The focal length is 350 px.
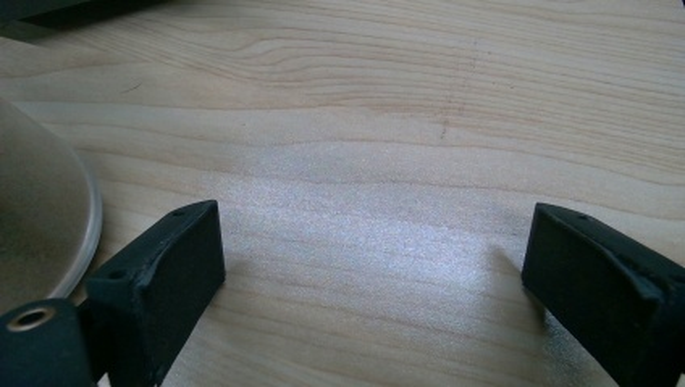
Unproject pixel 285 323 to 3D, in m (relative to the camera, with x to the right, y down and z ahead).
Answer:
(-0.021, 0.048, 0.128)

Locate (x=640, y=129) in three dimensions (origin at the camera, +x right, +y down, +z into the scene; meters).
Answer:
(0.128, -0.027, 0.150)

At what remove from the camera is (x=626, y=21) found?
178mm

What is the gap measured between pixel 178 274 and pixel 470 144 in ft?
0.412

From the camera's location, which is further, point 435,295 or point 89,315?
point 435,295

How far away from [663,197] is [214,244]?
0.543 feet

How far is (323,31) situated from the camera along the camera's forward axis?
7.42 inches

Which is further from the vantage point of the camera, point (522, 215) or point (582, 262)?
point (522, 215)

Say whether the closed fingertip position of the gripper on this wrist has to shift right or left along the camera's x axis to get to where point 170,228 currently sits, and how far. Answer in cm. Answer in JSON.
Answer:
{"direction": "left", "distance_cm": 4.7}

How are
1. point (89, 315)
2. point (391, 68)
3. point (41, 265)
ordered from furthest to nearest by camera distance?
point (391, 68), point (41, 265), point (89, 315)

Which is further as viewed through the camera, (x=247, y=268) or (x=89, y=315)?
(x=247, y=268)

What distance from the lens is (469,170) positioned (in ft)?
0.483

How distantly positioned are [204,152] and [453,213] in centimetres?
11.3

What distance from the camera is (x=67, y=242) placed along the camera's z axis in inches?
5.18

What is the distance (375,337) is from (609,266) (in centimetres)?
7.7

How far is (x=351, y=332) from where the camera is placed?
4.91 inches

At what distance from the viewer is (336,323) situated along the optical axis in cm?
12.7

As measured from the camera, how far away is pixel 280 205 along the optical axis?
14.7 cm

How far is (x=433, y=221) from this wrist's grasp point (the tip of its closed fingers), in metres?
0.039

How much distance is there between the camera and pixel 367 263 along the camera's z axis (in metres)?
0.134

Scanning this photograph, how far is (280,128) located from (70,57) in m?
0.135

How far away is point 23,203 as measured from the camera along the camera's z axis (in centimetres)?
11.6

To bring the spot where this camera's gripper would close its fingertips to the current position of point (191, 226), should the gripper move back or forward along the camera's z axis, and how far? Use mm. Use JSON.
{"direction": "back", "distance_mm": 31}

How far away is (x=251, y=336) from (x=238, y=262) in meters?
0.028

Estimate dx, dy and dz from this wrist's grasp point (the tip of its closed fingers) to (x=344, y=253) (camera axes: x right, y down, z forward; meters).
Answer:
(-0.008, 0.017, 0.024)

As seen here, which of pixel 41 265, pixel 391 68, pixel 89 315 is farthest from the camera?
pixel 391 68

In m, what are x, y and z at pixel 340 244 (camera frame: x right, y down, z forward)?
(-0.001, 0.020, 0.138)
